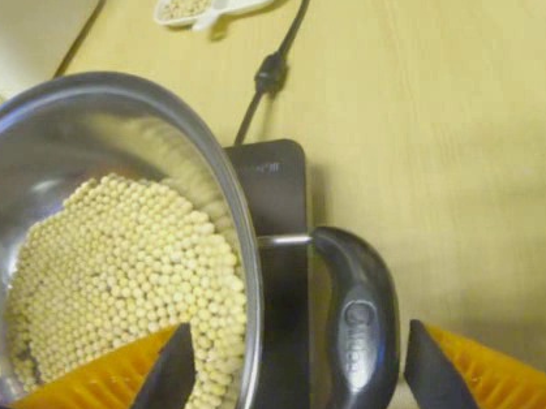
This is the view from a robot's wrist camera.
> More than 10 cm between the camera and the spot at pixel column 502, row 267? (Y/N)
Y.
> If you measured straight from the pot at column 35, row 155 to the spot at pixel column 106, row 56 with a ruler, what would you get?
24.6 cm.
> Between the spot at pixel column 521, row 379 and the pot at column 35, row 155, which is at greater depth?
The pot at column 35, row 155.
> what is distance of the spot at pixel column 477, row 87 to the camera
26.4 cm.
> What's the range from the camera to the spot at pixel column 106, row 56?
42.7 cm.
